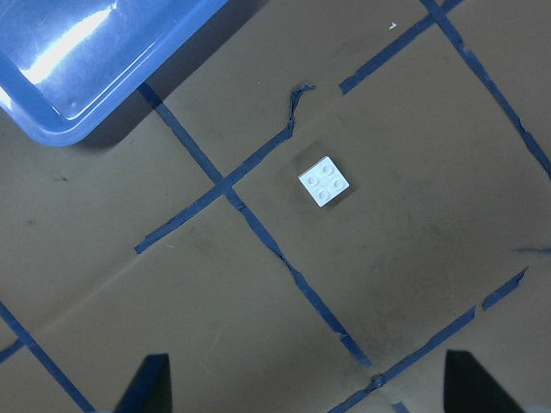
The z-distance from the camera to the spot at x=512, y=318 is 42.2 centimetres.
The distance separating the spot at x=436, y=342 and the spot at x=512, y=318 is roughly 7.5 centimetres.
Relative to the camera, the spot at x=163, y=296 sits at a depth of 42.3 centimetres.
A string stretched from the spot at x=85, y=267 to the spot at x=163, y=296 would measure 7.7 centimetres.
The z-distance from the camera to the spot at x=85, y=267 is 42.0 centimetres.
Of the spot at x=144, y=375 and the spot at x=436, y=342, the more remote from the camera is the spot at x=436, y=342.
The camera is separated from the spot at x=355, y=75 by 39.3 centimetres.
